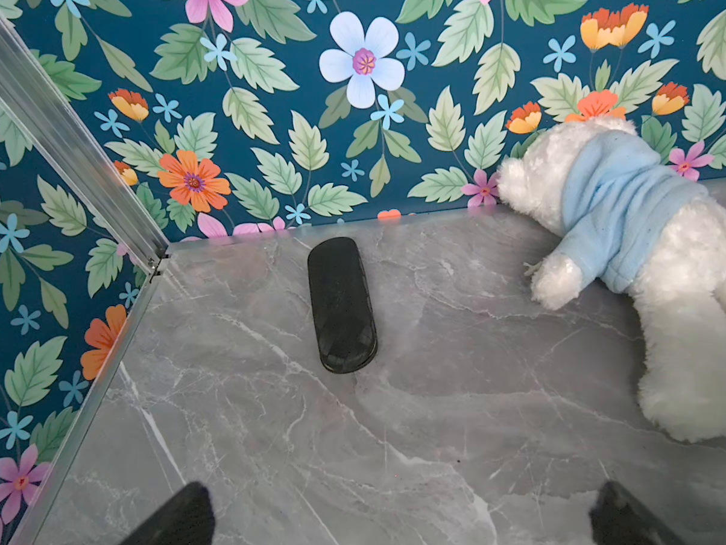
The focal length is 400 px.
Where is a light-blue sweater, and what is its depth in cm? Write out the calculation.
Position in the image: (623, 196)
Edge pixels: (571, 258), (658, 154)
Size in the image = √((658 − 571)² + (258 − 154)²) = 136 px
Physical size ≈ 11.7 cm
Distance from the camera = focal length × physical size ÷ size in the image = 400 × 11.7 ÷ 136 = 34.4 cm
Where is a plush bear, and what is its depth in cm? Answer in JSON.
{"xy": [643, 229], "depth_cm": 33.5}
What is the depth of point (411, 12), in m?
0.385
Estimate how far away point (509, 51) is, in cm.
40.6
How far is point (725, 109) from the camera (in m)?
0.443
